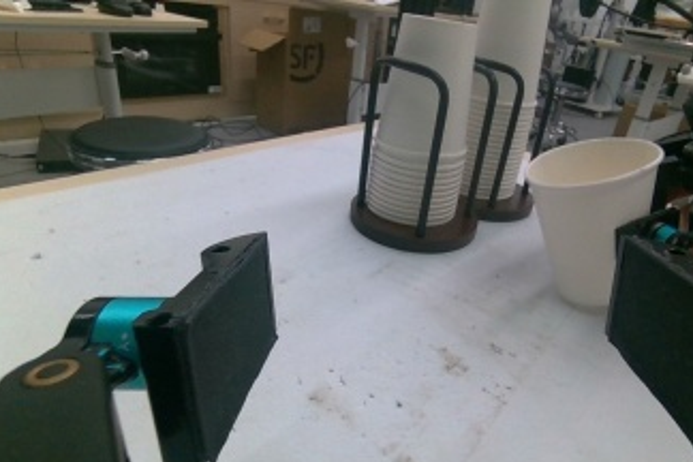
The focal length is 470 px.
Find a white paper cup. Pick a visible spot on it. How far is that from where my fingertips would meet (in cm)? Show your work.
Where the fingertips would meet: at (439, 287), depth ≈ 11.4 cm
White paper cup: at (574, 210), depth ≈ 27.9 cm
Forward = object depth - fingertip depth = 27.9 - 11.4 = 16.5 cm
Right of the fingertips ≈ 9.5 cm
Down from the fingertips ≈ -3.5 cm
Straight-line distance = √(forward² + right² + down²) = √(16.5² + 9.5² + (-3.5)²) = 19.4 cm
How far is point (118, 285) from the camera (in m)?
0.273
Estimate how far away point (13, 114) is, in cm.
157.6
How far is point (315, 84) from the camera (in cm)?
261.7
